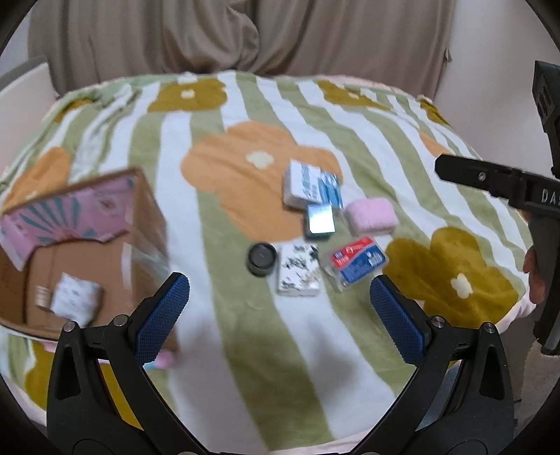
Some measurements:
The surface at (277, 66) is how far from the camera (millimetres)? 797 mm
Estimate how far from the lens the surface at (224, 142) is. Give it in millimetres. 388 mm
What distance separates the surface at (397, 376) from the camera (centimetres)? 14.4 cm
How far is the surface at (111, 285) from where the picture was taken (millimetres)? 195 mm
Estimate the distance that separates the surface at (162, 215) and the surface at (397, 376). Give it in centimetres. 32.8 cm
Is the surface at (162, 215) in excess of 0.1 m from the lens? yep
